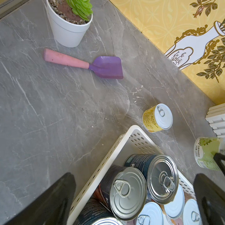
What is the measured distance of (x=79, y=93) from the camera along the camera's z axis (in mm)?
341

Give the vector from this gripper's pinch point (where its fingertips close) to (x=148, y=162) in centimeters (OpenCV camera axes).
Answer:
(5.8, 4.8, 15.5)

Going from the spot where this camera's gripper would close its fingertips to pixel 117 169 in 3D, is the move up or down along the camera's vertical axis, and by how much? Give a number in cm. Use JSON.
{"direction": "down", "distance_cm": 4.9}

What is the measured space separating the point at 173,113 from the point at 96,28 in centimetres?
39.7

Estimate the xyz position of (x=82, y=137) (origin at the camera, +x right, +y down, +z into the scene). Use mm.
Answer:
(-68, 54, 317)

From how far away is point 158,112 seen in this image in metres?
0.353

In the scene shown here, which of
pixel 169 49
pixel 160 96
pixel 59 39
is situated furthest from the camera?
pixel 169 49

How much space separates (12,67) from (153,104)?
15.17 inches

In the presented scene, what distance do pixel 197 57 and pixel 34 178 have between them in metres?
0.678

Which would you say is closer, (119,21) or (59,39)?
(59,39)

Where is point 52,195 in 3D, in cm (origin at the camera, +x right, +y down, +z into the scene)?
(-3.4, 4.6, 8.3)

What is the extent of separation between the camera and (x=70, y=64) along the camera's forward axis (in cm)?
33.2

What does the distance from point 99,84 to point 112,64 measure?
7.6 centimetres

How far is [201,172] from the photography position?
0.450m

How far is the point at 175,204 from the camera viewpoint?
0.981 ft

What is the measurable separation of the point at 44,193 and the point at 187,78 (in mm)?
674

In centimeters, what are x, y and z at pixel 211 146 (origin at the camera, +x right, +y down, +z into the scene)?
(23.3, 7.5, 26.3)

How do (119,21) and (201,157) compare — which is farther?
(119,21)

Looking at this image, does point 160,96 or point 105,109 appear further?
point 160,96

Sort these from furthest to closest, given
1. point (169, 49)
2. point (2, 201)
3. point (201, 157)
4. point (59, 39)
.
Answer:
1. point (169, 49)
2. point (59, 39)
3. point (201, 157)
4. point (2, 201)

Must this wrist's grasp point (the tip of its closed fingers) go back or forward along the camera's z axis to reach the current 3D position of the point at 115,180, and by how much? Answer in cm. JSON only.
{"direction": "forward", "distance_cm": 11.6}

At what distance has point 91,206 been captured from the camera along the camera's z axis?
230mm

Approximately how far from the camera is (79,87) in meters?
0.344

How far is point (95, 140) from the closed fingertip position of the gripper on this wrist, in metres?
0.238

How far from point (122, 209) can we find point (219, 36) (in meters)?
0.609

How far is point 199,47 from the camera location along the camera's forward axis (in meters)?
0.474

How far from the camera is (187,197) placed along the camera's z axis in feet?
1.072
